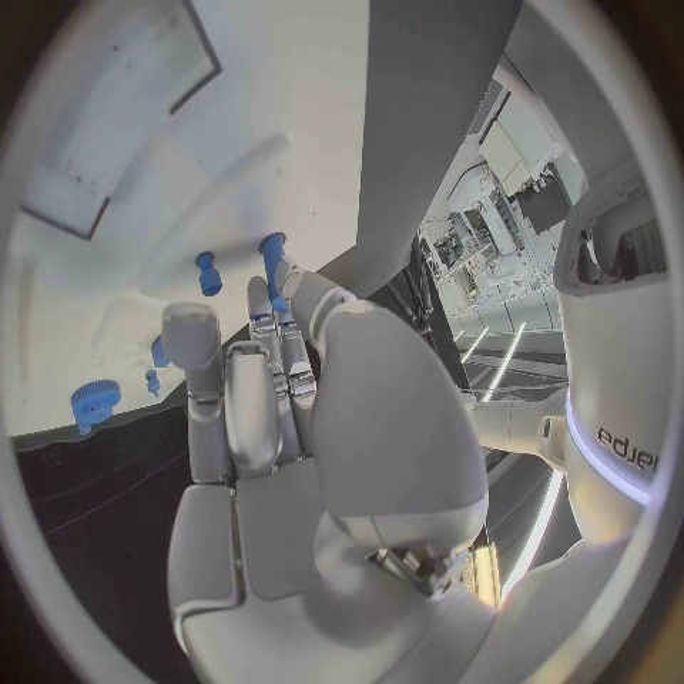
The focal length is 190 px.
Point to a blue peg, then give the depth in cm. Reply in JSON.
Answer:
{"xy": [272, 264], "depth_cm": 12.3}

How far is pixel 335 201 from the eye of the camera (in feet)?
0.464

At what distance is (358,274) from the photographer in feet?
1.180

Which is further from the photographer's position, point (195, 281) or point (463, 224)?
point (463, 224)

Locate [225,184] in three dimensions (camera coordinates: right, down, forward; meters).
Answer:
(-0.054, -0.062, 0.074)

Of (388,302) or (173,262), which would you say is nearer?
(173,262)

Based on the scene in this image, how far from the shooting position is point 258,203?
0.321ft

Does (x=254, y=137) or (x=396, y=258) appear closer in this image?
(x=254, y=137)

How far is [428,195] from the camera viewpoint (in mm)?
224

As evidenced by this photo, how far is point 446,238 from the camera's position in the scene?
295.7 cm

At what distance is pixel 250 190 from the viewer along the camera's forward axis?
0.284ft

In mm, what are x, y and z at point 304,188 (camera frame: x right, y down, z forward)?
(-20, -81, 111)

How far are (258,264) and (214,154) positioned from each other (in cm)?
8.8

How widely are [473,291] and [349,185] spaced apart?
3.899m

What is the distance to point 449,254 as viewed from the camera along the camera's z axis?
3017mm

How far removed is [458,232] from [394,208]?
3594 millimetres

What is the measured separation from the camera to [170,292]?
103 millimetres
